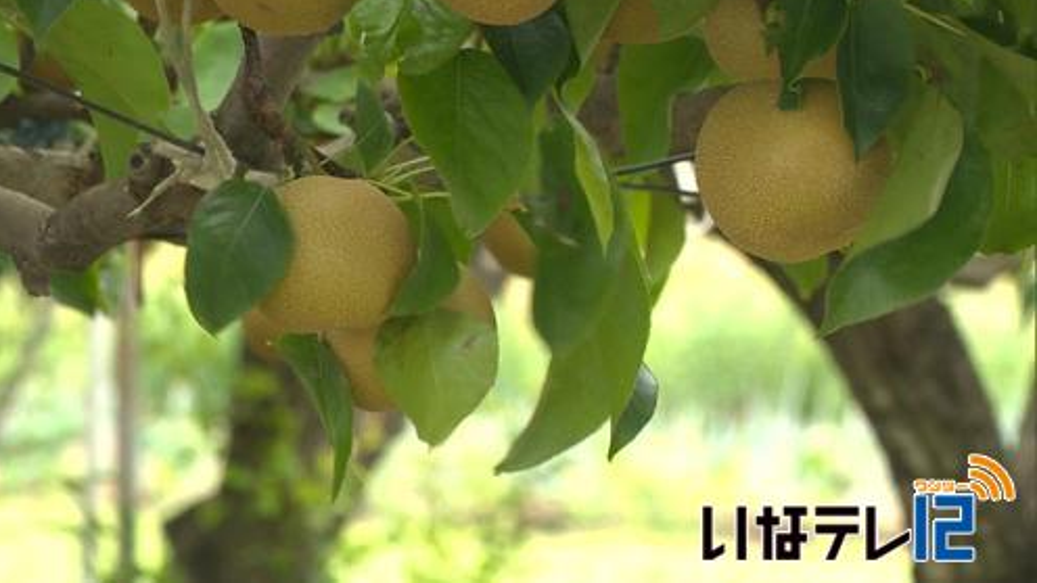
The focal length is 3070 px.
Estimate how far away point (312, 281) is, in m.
1.485
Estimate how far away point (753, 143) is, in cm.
144.8
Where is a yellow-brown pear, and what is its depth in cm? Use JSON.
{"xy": [785, 172], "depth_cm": 143.5}
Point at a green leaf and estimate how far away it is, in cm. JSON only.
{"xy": [592, 360], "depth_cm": 146.1}
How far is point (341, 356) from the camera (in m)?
1.577
